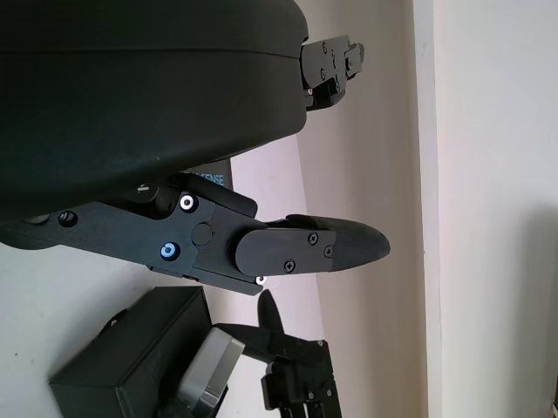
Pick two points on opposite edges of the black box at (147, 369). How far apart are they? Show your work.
Actual span ~ 4.6 cm
Opposite edges: (110, 327), (171, 395)
Span in the image = sqrt((171 - 110)**2 + (395 - 327)**2) = 91 px
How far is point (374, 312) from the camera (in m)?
0.55
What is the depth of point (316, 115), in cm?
49.1
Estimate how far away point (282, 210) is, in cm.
43.8
